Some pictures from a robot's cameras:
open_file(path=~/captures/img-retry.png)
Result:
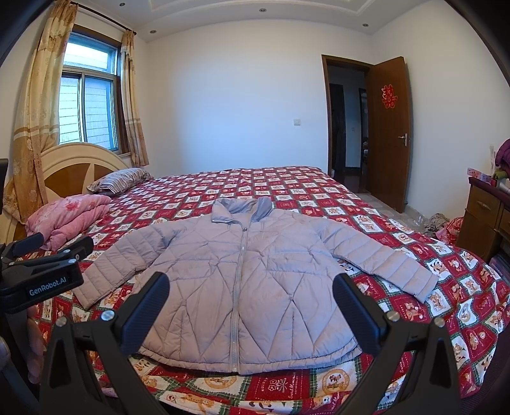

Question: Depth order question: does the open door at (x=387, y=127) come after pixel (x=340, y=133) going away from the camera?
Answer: No.

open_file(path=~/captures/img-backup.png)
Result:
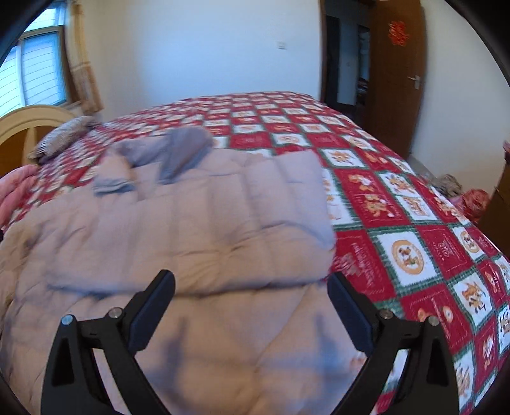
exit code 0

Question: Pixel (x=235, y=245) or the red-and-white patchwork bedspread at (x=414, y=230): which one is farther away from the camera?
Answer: The red-and-white patchwork bedspread at (x=414, y=230) is the farther one.

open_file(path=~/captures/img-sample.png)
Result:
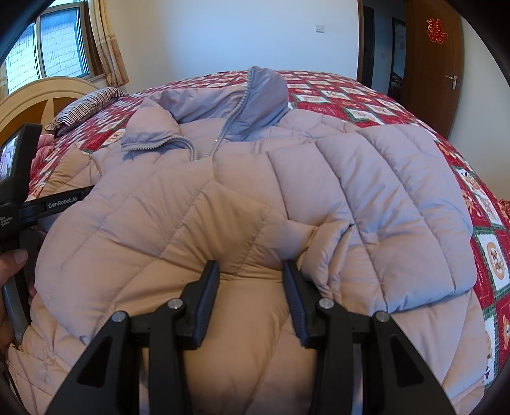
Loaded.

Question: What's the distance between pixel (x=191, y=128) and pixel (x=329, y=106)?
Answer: Around 0.30 m.

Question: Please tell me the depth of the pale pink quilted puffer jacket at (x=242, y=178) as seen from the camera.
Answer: I'd say 0.14 m.

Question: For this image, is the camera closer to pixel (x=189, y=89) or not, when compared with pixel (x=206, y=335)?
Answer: No.

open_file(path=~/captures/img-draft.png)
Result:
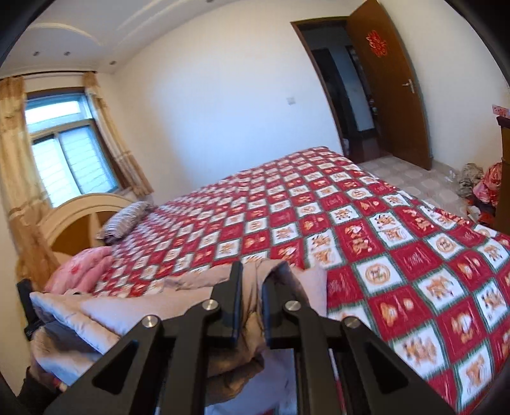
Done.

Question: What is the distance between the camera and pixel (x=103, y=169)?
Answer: Around 1.78 m.

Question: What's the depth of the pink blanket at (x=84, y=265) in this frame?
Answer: 0.81 m, roughly.

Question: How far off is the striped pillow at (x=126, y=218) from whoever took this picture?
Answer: Approximately 1.43 m.

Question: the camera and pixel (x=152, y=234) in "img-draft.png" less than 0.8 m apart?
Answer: No.

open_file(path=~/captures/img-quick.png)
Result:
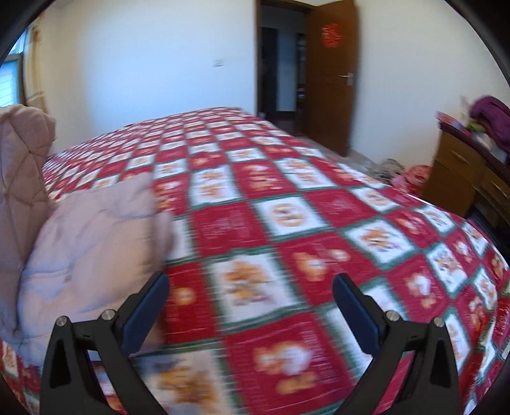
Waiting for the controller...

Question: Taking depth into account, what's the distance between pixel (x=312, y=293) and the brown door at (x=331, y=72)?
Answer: roughly 2.50 m

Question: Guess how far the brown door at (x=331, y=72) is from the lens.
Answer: It's about 1.68 m away.

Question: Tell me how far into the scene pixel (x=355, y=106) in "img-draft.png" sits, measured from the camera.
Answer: Close to 3.14 m.

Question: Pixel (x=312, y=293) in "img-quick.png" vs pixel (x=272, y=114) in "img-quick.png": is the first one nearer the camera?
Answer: Yes.

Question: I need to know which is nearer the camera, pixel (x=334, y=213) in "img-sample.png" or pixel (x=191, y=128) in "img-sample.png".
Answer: I'd say pixel (x=334, y=213) in "img-sample.png".

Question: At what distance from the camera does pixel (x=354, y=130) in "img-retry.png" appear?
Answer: Its depth is about 3.05 m.

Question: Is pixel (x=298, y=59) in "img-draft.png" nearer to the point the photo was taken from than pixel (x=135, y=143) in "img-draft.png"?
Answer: Yes.

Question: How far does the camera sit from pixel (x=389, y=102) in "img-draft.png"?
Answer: Roughly 1.62 m.

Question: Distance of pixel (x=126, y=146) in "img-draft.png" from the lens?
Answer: The depth is 1.91 m.

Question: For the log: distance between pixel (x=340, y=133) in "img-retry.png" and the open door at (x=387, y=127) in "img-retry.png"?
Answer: It's about 1.07 m.

